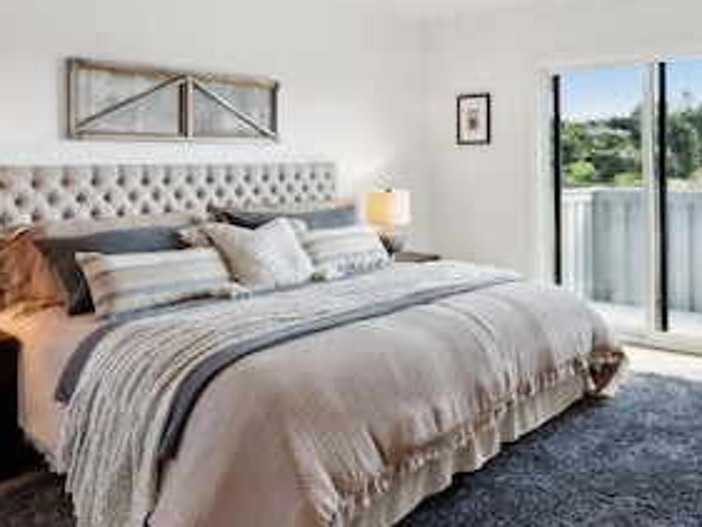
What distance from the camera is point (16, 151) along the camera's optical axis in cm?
360

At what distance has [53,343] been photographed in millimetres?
2990

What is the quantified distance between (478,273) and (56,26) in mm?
2444

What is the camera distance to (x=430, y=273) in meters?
3.50

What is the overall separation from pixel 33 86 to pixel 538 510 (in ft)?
9.94

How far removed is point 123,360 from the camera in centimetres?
256

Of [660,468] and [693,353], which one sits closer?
[660,468]

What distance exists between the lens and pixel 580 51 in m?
4.26

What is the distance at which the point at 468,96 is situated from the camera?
5014 mm

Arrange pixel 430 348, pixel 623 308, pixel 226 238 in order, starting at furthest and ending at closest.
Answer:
1. pixel 623 308
2. pixel 226 238
3. pixel 430 348

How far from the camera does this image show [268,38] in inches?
172

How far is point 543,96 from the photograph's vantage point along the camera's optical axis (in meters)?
4.59

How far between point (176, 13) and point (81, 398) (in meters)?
2.27

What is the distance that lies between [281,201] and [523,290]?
190 centimetres

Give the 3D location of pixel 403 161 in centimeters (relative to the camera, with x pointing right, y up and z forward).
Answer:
(44, 81, 523)

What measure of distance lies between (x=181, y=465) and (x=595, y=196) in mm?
3353

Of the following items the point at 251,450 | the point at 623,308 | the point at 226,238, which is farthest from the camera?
the point at 623,308

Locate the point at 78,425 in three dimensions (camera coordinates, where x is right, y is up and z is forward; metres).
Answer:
(-0.87, -0.52, 2.67)

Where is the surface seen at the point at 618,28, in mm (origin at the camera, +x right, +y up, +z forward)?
(1798, 1581, 4058)

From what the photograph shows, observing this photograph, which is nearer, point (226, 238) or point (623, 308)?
point (226, 238)

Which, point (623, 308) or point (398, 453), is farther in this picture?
point (623, 308)

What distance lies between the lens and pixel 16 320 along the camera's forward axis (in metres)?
3.31

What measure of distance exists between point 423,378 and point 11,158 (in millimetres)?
2356
